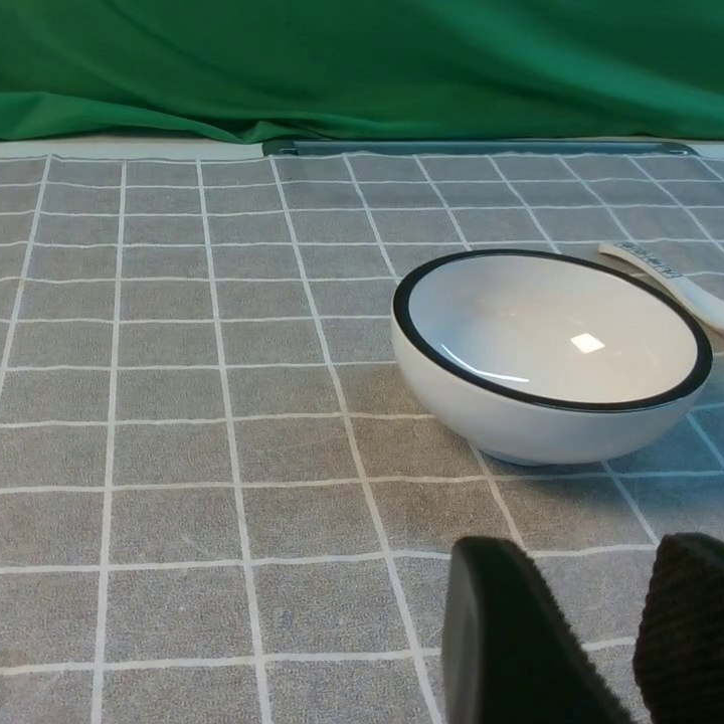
**Question:** Could you tell me whether the black-rimmed bowl would fit into a gap 160 millimetres wide?
1. Yes
2. No
**Answer:** 1. Yes

**Question:** Need the farther of the printed spoon and the black-rimmed bowl from the camera.
1. the black-rimmed bowl
2. the printed spoon
**Answer:** 2. the printed spoon

**Question:** Find the distance between the printed spoon @ (720, 303) and the black-rimmed bowl @ (549, 353).
1. 648 millimetres
2. 136 millimetres
3. 297 millimetres
4. 62 millimetres
**Answer:** 2. 136 millimetres

